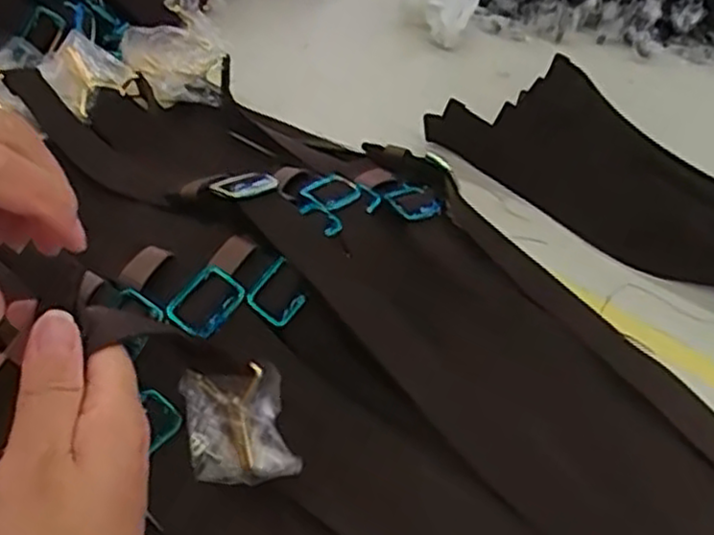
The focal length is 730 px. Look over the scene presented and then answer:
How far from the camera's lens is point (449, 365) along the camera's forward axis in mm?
459

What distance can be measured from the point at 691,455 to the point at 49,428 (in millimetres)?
356

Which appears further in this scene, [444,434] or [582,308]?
[582,308]

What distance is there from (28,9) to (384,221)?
1.411ft

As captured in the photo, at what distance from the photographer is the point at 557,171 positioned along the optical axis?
629 mm

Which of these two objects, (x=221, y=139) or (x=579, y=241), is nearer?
(x=579, y=241)

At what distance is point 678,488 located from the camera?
41.4cm

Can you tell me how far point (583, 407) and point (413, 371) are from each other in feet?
0.35

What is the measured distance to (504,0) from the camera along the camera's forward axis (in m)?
0.92

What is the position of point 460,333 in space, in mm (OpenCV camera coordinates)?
(67, 43, 482)

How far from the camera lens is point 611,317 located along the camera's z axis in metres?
0.54

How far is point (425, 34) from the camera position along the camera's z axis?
87.5cm

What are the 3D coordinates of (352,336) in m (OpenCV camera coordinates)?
(-0.003, 0.043, 0.457)

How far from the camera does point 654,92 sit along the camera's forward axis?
0.88 m

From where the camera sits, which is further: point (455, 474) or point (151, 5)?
point (151, 5)

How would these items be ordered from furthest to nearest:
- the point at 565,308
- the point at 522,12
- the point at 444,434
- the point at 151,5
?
1. the point at 522,12
2. the point at 151,5
3. the point at 565,308
4. the point at 444,434

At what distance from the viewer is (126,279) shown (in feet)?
1.47

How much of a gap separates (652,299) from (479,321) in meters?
0.15

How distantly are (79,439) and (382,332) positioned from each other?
231 mm

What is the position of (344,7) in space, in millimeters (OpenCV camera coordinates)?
(-17, -342, 967)

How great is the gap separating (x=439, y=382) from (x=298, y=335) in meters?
0.09

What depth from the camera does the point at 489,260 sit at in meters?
0.57

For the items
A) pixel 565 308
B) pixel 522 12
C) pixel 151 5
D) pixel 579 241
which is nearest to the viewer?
pixel 565 308
